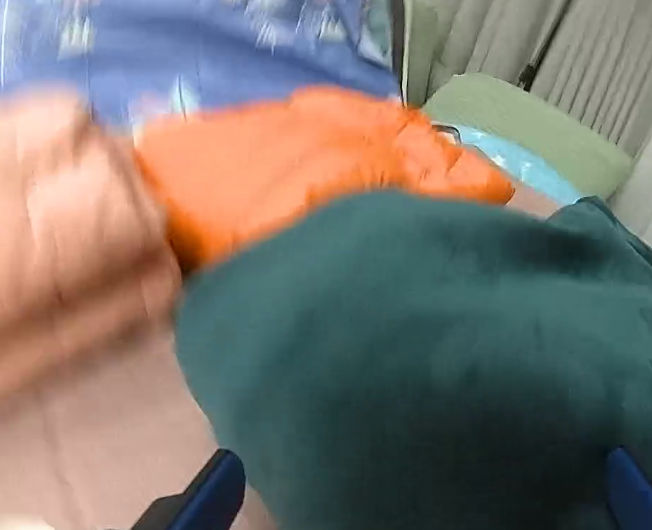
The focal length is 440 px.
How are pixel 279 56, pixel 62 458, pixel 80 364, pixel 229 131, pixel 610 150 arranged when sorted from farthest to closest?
1. pixel 279 56
2. pixel 610 150
3. pixel 229 131
4. pixel 80 364
5. pixel 62 458

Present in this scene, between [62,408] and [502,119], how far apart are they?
0.992m

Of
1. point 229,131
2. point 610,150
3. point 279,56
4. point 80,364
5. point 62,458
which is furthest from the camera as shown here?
point 279,56

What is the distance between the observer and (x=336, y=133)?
0.922ft

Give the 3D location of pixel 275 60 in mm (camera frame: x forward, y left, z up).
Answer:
(915, 133, 466)

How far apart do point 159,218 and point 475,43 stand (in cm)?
135.8

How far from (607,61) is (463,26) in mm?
554

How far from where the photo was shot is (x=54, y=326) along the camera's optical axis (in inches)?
7.47

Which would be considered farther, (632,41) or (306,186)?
(632,41)

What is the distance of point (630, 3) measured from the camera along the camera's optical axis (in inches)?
29.45

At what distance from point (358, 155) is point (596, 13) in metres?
1.078

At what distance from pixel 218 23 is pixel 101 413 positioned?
35.49 inches

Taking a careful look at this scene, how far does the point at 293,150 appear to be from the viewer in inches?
10.32

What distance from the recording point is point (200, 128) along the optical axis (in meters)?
0.333

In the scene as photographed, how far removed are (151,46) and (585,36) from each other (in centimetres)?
104.9

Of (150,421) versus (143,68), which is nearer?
(150,421)

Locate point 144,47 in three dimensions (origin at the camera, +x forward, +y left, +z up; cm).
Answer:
(78.1, 39.9, 46.1)

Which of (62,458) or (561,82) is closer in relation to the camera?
(62,458)

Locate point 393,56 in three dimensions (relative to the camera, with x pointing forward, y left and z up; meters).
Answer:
(1.057, -0.151, 0.561)

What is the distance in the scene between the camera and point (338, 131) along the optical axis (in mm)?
288

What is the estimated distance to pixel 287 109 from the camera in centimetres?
34.6

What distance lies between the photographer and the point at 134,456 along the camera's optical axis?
17.0cm

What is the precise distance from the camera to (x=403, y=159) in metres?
0.279
